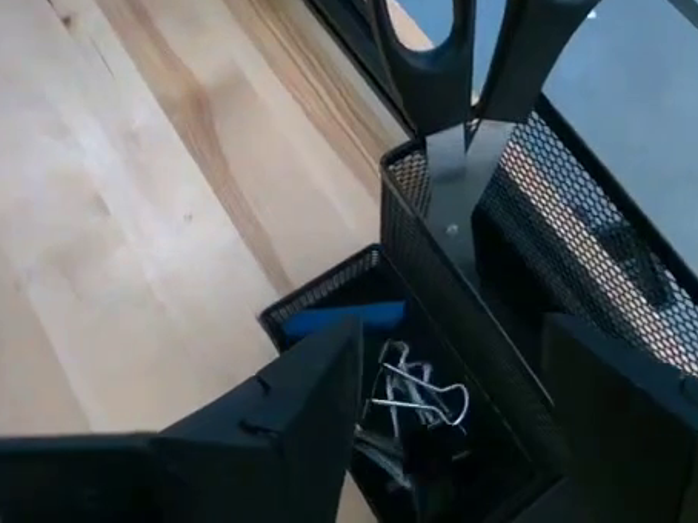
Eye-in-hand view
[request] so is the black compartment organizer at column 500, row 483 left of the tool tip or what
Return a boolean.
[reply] false
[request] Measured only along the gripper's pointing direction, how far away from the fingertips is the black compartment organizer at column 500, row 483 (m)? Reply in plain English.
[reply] The black compartment organizer at column 500, row 483 lies ahead of the gripper tips, along the gripper axis, by 0.056 metres.
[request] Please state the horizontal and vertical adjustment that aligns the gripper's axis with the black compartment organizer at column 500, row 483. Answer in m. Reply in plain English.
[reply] To center the black compartment organizer at column 500, row 483 on the tool axis, the gripper moves 0.025 metres to the right and 0.102 metres down.
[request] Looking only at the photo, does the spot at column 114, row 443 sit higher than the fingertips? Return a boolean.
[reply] False.
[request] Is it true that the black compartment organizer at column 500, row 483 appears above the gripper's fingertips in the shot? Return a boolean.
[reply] False.
